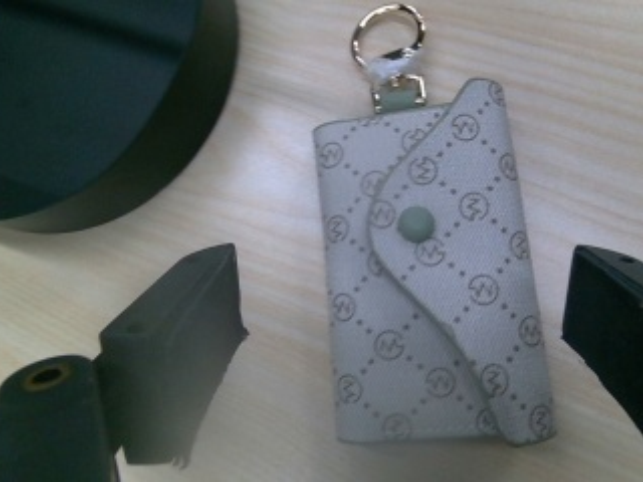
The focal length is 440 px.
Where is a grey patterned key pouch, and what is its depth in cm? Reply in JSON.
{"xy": [439, 356], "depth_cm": 12.6}
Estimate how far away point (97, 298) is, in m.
0.166
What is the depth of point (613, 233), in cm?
14.5
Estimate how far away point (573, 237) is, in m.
0.146
